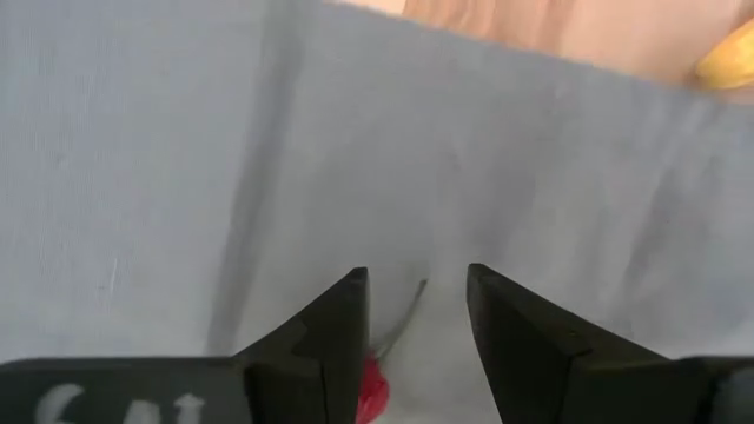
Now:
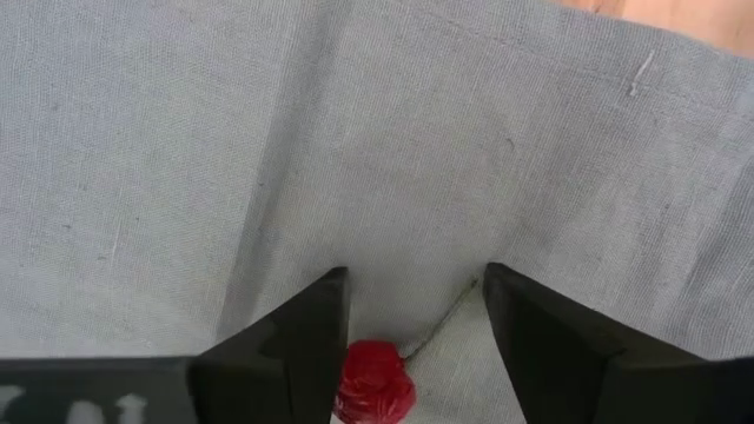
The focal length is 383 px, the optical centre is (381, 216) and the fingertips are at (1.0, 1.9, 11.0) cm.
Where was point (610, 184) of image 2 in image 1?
[550, 189]
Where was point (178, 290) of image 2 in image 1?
[171, 309]
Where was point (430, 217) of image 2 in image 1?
[396, 224]
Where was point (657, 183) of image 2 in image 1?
[592, 187]
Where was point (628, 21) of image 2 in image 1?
[547, 54]
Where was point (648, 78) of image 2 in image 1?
[570, 100]
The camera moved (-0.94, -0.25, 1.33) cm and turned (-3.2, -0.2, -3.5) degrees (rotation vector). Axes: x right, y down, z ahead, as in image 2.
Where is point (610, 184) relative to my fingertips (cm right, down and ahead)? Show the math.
In image 1: (550, 189)
Lens distortion: small
Corrected for the turn = (550, 189) rotated by (3.2, 0.2, 3.5) degrees = (554, 178)
Disparity in x = 554 - 610 = -56 px
Pixels from centre = 554 - 381 = 173 px
Depth = (focal length · move right - pixels from centre · move ahead) / disparity = (383 · (-0.94) - 173 · 1.33) / (-56) = (-360.02 - 230.09) / (-56) = -590.11 / (-56) = 10.5 cm
Right of the camera = (x - centre x) · depth / focal length = (610 - 381) · 10.5 / 383 = 6.3 cm
Down from the camera = (y - centre y) · depth / focal length = (184 - 216) · 10.5 / 383 = -0.9 cm
From the fingertips = (right, down, depth) - fingertips = (6.3, -0.9, 10.5) - (1.0, 1.9, 11.0) = (5.3, -2.8, -0.5) cm
Would closing now pinch that exact spot? no
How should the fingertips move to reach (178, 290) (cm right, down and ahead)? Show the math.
In image 1: (171, 309)
Lens distortion: small
Corrected for the turn = (171, 309) rotated by (3.2, 0.2, 3.5) degrees = (170, 274)
Disparity in y = 274 - 290 = -16 px
Pixels from centre = 274 - 216 = 58 px
Depth = (focal length · move down - pixels from centre · move ahead) / disparity = (383 · (-0.25) - 58 · 1.33) / (-16) = (-95.75 - 77.14) / (-16) = -172.89 / (-16) = 10.8 cm
Right of the camera = (x - centre x) · depth / focal length = (178 - 381) · 10.8 / 383 = -5.7 cm
Down from the camera = (y - centre y) · depth / focal length = (290 - 216) · 10.8 / 383 = 2.1 cm
From the fingertips = (right, down, depth) - fingertips = (-5.7, 2.1, 10.8) - (1.0, 1.9, 11.0) = (-6.7, 0.2, -0.2) cm
Would closing now pinch that exact spot? no
